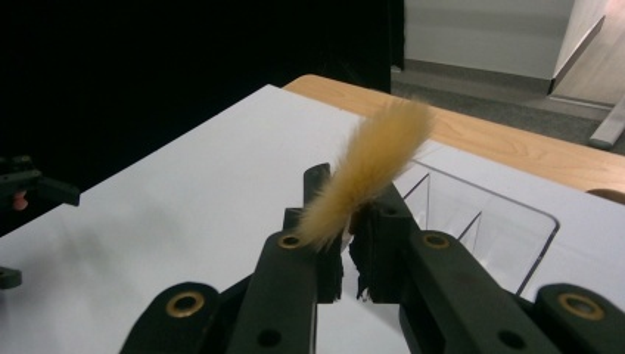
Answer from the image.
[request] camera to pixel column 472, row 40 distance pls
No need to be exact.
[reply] approx. 1.6 m
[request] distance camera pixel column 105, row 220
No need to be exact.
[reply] approx. 0.4 m
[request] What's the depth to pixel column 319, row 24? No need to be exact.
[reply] approx. 1.2 m
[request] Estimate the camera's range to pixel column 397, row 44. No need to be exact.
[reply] approx. 1.9 m
